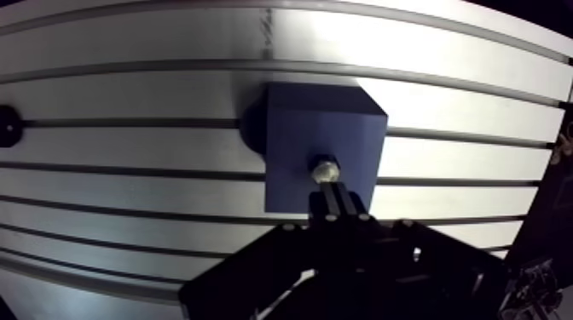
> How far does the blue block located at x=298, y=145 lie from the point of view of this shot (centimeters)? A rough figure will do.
~20 centimeters
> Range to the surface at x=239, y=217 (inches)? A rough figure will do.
~13 inches
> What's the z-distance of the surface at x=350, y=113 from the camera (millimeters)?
~190 millimeters
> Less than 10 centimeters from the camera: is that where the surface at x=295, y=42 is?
No
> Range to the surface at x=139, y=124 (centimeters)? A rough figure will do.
~27 centimeters
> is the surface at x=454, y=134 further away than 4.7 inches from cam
Yes
